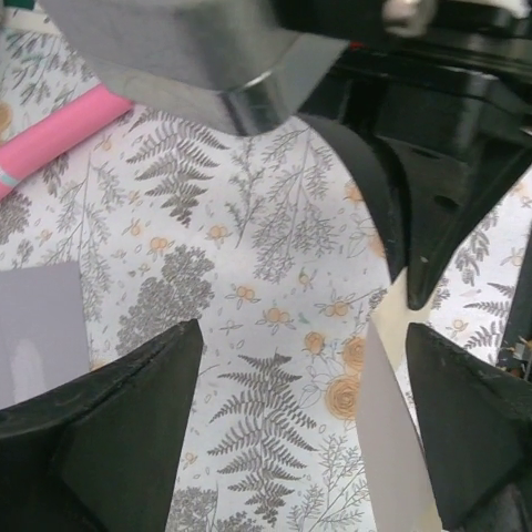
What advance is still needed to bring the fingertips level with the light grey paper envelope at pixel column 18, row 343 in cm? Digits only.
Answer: 16.6
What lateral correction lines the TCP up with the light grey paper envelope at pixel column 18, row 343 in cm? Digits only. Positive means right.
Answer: -28.5
